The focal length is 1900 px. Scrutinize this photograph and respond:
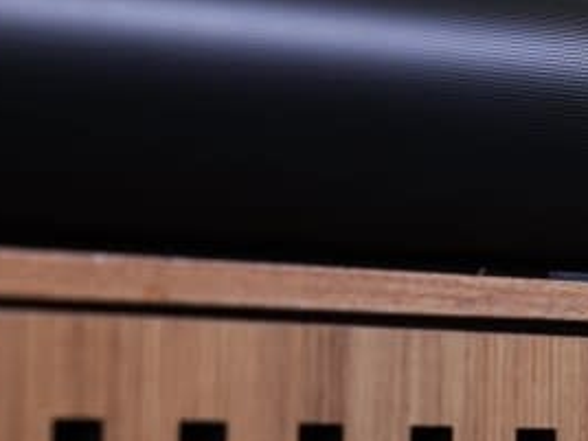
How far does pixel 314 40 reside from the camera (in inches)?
28.4

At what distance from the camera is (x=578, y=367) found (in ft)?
2.44

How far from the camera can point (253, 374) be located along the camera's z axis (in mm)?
681

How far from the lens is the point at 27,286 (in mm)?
643

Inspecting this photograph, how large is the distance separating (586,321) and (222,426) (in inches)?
6.2

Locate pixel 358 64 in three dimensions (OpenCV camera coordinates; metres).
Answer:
(0.02, -0.06, 0.73)

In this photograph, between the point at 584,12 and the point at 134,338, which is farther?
the point at 584,12

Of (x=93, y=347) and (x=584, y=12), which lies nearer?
(x=93, y=347)

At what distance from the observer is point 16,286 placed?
64cm

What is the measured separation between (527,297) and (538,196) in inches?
2.0

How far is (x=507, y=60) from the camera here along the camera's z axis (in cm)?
76

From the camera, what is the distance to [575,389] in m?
0.75

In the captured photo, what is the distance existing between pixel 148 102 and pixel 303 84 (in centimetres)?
6

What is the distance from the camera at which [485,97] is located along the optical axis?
29.6 inches

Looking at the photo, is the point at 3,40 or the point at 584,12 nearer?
the point at 3,40

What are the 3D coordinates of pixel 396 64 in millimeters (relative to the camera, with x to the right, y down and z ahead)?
(39, -60, 735)

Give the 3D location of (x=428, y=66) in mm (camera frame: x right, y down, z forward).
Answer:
(53, -60, 742)

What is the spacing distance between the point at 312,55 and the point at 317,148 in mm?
35

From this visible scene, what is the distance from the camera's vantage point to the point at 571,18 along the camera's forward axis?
2.60ft

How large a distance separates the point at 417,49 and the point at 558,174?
0.08 m
